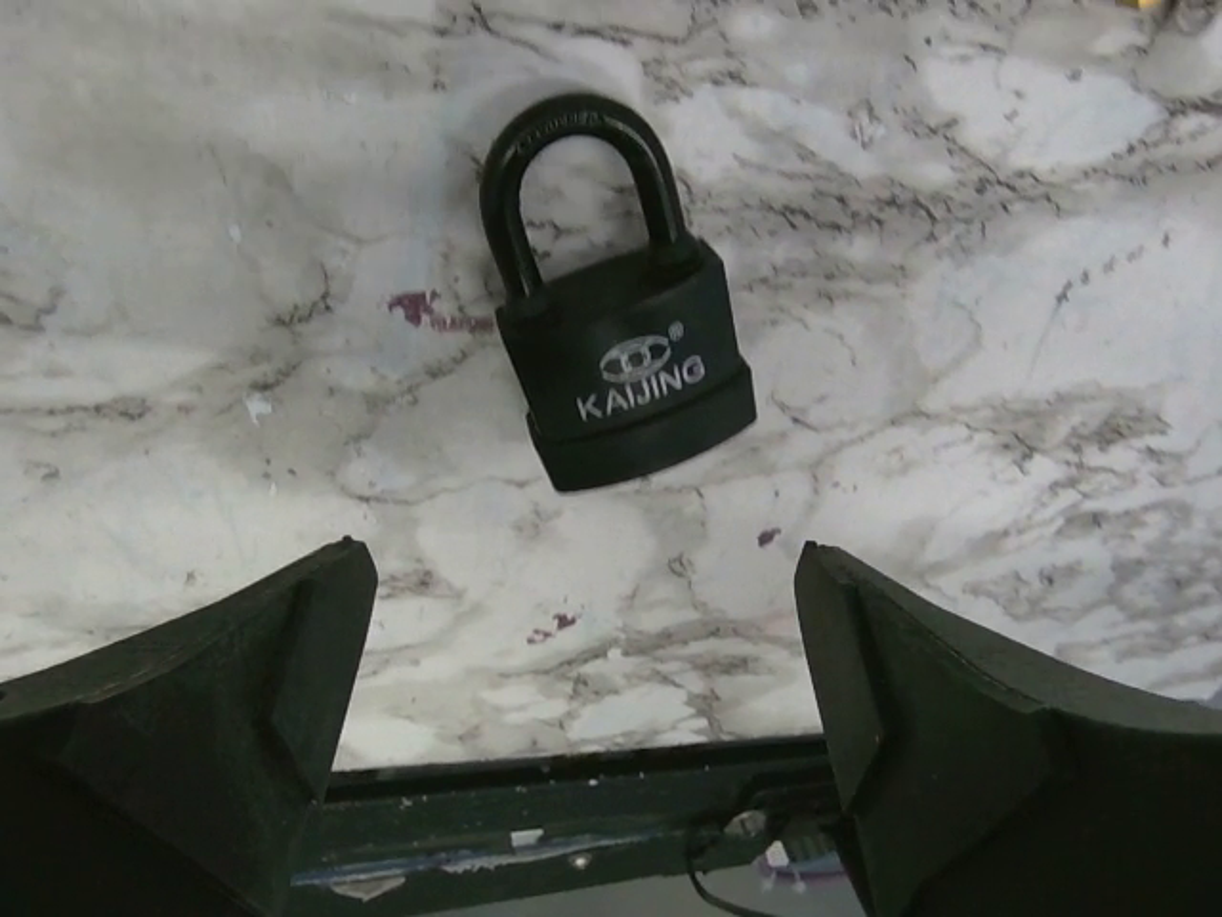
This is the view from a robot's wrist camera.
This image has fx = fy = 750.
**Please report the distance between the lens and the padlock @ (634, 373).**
17.3 cm

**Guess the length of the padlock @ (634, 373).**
8.8 cm

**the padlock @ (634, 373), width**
5.1 cm

